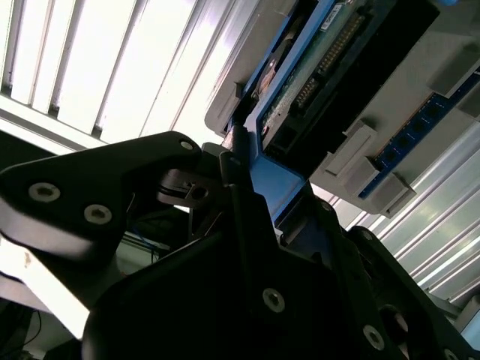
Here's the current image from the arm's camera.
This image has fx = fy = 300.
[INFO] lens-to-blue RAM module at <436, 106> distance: 23 centimeters.
